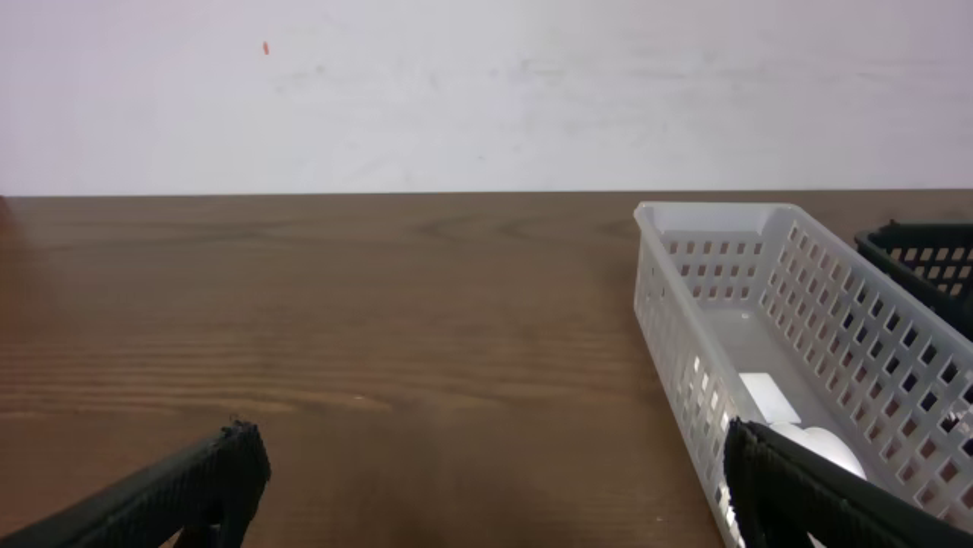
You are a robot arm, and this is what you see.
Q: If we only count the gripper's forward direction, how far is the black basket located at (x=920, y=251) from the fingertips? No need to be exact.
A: 10 inches
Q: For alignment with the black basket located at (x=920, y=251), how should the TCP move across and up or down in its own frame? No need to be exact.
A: Right: 13 inches; down: 3 inches
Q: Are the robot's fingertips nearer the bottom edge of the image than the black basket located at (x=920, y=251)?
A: Yes
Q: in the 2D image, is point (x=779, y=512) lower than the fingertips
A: Yes
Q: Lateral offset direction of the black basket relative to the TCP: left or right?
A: Right
